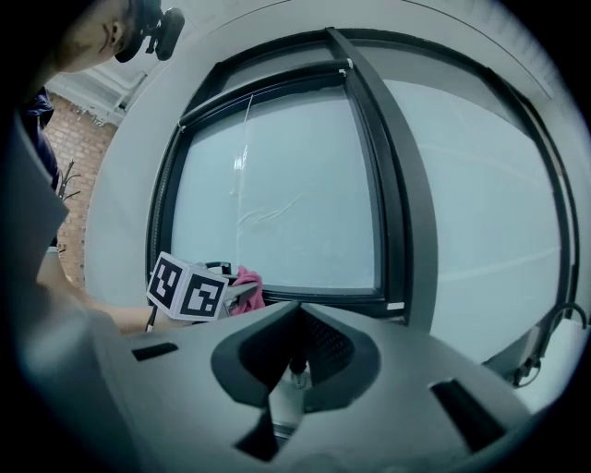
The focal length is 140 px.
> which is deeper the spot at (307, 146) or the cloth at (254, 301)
the spot at (307, 146)
